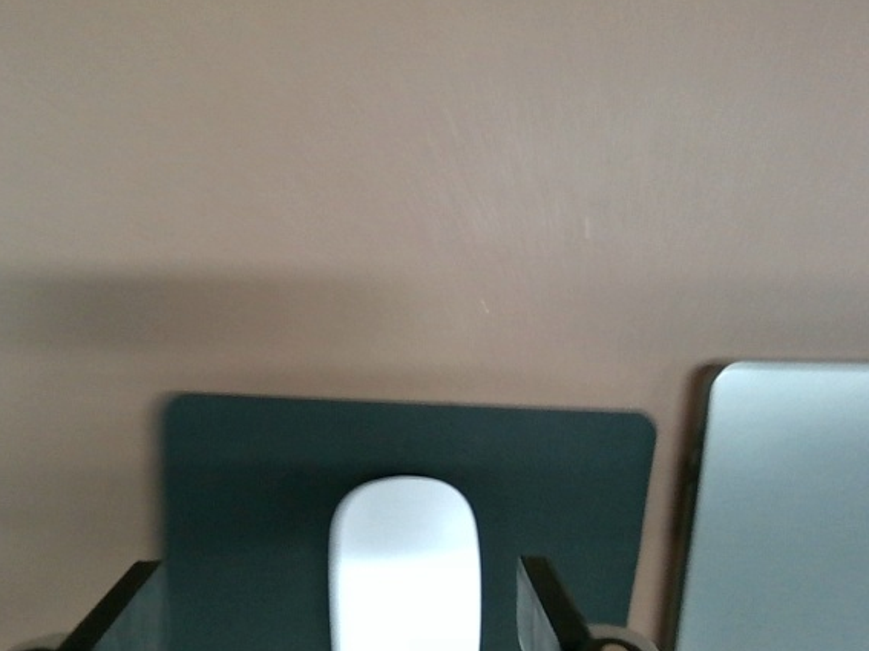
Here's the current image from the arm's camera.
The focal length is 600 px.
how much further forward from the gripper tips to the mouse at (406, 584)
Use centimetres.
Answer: 7.8
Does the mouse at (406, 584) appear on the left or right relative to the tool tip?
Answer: right
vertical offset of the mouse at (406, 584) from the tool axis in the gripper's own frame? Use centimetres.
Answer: down by 4.4
